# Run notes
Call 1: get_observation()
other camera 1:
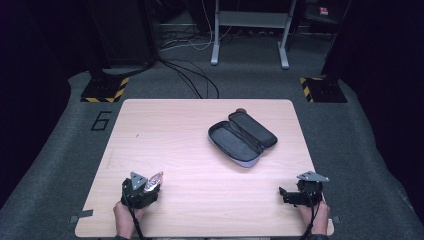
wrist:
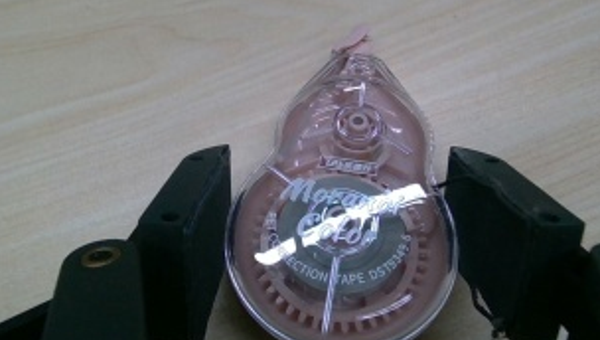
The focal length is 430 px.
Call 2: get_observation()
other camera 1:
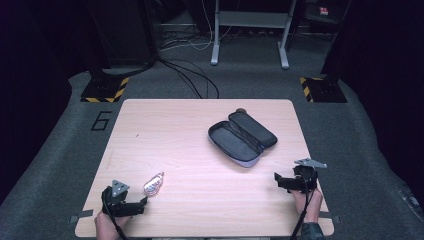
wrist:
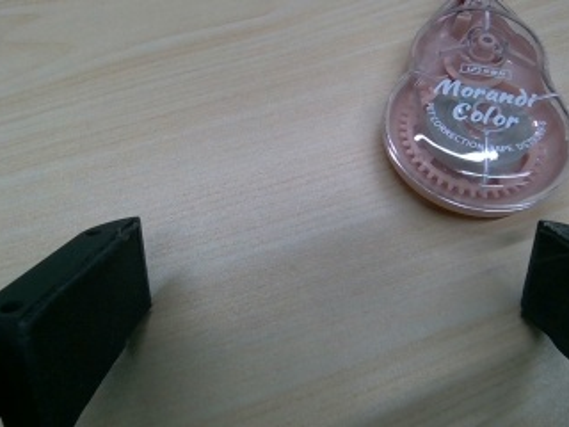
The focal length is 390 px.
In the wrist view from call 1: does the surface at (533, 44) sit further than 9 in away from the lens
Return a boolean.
False
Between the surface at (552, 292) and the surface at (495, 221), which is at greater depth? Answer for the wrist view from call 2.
The surface at (495, 221)
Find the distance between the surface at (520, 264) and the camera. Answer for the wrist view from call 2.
Approximately 3.8 in
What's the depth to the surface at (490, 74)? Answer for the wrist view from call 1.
Approximately 5.3 in
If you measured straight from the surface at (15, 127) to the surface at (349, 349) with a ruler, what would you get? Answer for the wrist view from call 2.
Approximately 4.9 in
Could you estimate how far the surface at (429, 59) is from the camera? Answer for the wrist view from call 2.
Approximately 4.6 in
